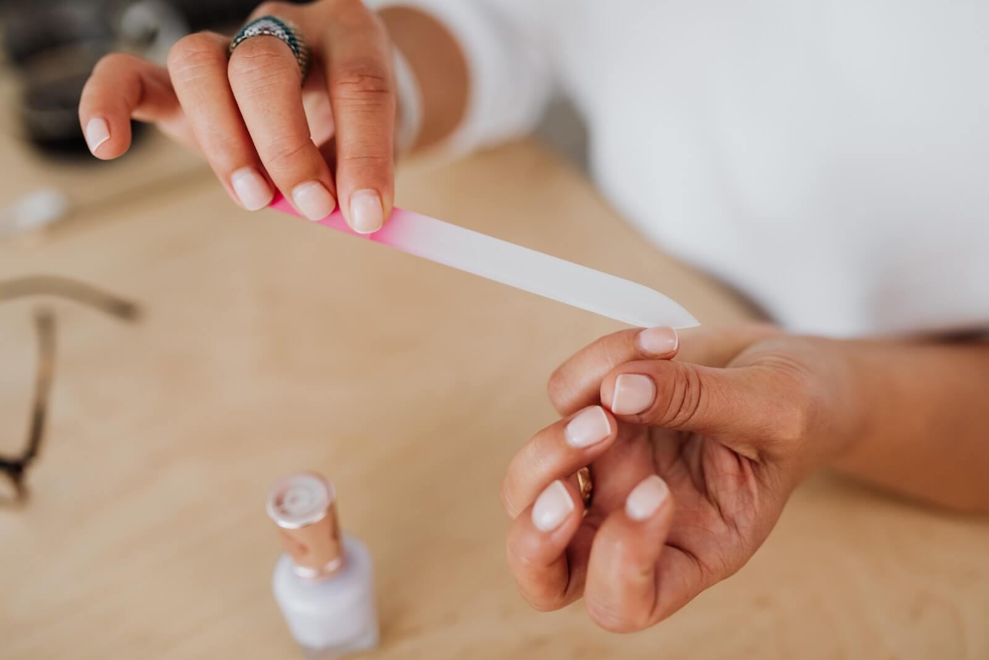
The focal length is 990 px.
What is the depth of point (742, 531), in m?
0.275
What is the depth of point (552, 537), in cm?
25.1
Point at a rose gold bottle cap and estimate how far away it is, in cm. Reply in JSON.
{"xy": [308, 524], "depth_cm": 27.7}
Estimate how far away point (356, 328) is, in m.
0.417
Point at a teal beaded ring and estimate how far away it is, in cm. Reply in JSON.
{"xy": [279, 33], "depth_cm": 30.6}
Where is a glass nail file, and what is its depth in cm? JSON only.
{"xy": [520, 268], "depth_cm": 27.0}
